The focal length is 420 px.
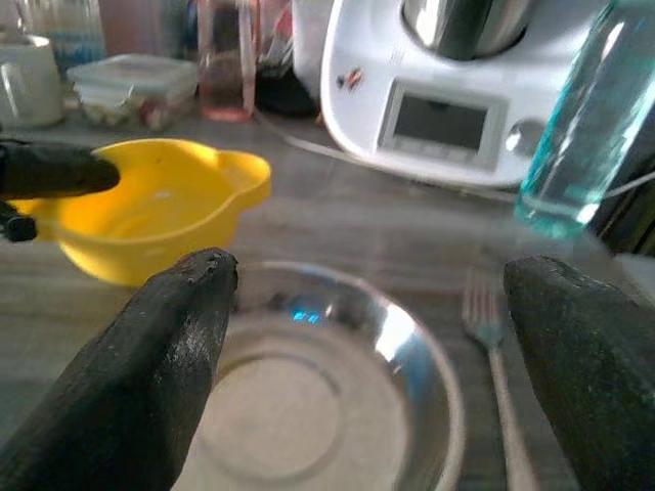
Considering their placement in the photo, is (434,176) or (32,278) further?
(434,176)

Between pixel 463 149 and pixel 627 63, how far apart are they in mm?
153

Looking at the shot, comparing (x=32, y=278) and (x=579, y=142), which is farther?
(x=579, y=142)

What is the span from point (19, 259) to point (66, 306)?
6.2 cm

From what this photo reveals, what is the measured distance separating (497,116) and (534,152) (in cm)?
5.6

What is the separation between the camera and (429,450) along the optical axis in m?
0.166

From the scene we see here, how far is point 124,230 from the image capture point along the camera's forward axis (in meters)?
0.259

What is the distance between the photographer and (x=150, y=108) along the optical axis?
47.6 centimetres

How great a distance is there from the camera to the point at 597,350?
0.065 m

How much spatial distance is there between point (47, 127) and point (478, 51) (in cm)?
48.4

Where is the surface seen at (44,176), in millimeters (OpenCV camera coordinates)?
(-144, -32, 210)

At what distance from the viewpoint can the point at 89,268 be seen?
0.705 ft

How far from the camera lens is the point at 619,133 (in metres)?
0.343

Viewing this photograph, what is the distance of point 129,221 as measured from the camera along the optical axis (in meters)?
0.266

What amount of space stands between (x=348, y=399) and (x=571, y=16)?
0.489 m

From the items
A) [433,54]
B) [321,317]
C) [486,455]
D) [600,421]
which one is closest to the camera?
[600,421]

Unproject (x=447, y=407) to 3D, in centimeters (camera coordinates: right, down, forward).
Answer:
(5.1, 7.2, 17.7)

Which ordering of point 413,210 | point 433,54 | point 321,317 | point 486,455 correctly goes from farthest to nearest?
point 433,54, point 413,210, point 321,317, point 486,455

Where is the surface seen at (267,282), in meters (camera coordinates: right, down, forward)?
(-0.033, 0.024, 0.228)

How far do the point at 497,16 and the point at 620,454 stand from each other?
1.570ft

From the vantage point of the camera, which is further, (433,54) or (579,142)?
(433,54)

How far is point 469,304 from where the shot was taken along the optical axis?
0.282 meters

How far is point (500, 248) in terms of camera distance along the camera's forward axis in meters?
0.363
